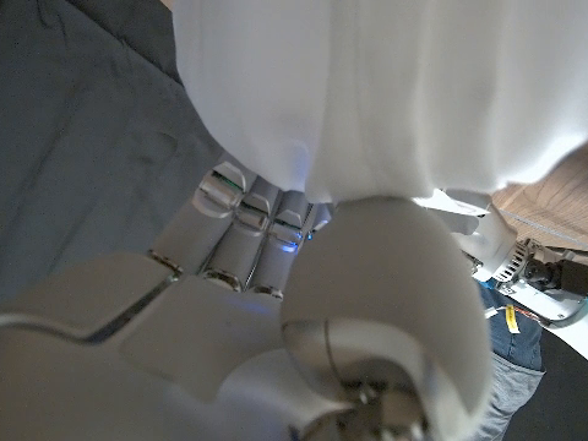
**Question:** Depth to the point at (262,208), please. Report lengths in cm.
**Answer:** Its depth is about 11.5 cm.

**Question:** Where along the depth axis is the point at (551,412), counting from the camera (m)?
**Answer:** Estimated at 1.362 m.

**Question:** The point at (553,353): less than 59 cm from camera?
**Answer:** no

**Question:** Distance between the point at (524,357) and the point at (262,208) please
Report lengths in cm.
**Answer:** Close to 136.6 cm.

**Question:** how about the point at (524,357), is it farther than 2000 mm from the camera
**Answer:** no

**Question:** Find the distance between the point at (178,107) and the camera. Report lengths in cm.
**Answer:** 56.9 cm or so.

